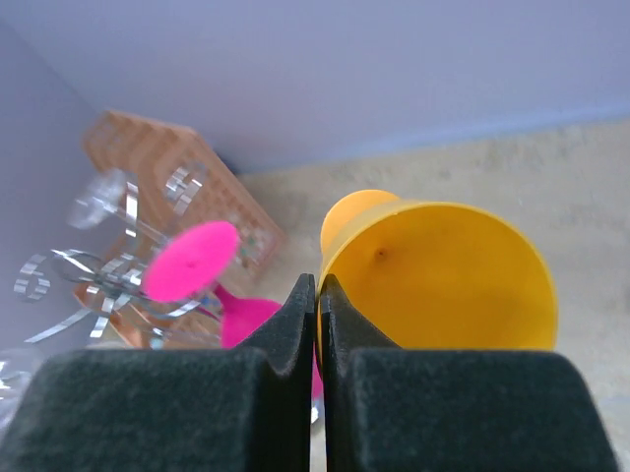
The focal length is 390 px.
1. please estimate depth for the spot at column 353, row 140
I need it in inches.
Around 30.4 in.
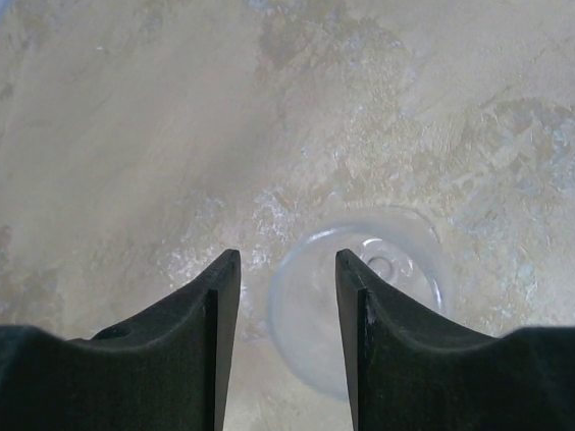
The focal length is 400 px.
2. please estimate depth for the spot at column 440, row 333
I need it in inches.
Around 2.9 in.
